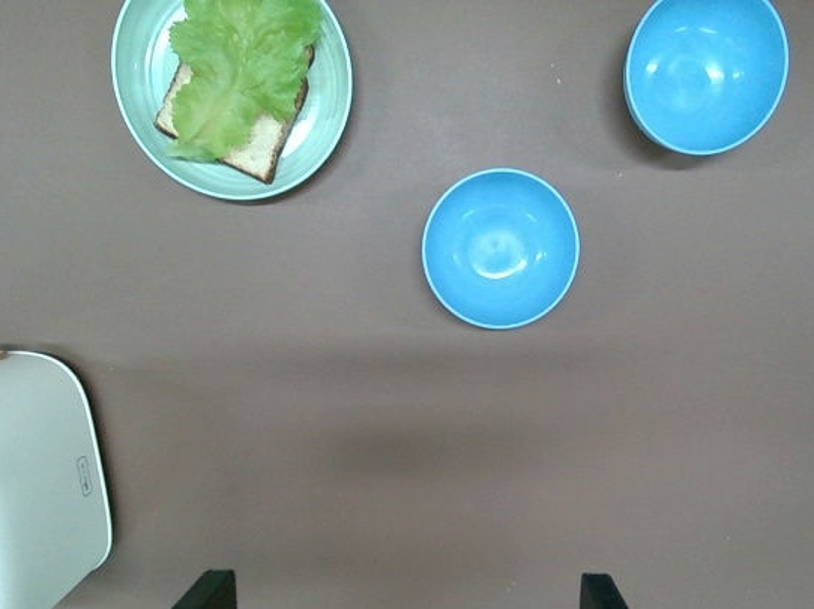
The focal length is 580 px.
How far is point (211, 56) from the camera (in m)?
0.472
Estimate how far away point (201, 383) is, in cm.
56.7
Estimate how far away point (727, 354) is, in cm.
57.9
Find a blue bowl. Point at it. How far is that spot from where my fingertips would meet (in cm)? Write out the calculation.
Where the fingertips would meet: pixel (411, 586), depth ≈ 16.4 cm
Blue bowl: pixel (500, 239), depth ≈ 53.4 cm
Ahead = object depth − fingertip depth = 53.4 − 16.4 = 37.0 cm
Right of the fingertips ≈ 5.9 cm
Down from the fingertips ≈ -17.9 cm
Straight-line distance = √(ahead² + right² + down²) = √(37.0² + 5.9² + (-17.9)²) = 41.5 cm
